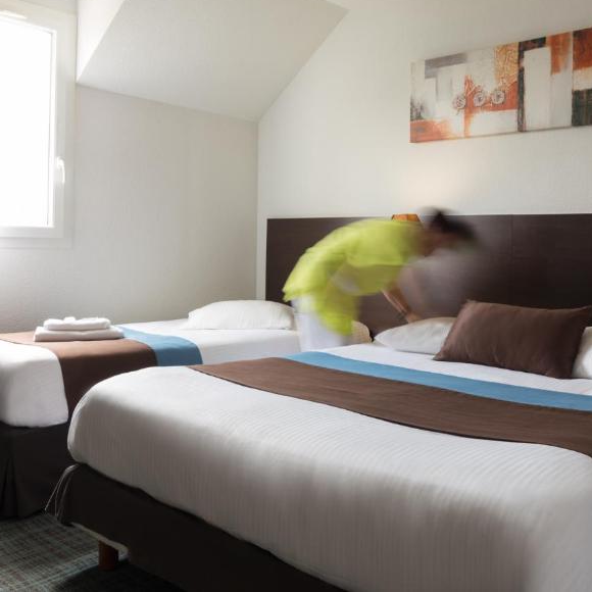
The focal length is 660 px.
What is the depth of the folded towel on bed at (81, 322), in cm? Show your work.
Opposite edges: (42, 324), (112, 323)
True size ~ 34.6 cm
Apparent size = sqrt((112 - 42)**2 + (324 - 323)**2) = 70 px
Depth = focal length * true size / apparent size = 660 * 34.6 / 70 = 326.2 cm
